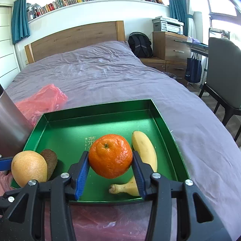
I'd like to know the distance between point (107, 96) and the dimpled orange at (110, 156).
Around 28.2 cm

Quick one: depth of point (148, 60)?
Around 129.9 cm

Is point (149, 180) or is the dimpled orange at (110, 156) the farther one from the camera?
The dimpled orange at (110, 156)

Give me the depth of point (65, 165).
Around 18.2 cm

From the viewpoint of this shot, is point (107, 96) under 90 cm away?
Yes

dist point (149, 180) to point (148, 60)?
Around 151.0 cm

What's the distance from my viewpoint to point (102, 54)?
Around 101.9 cm

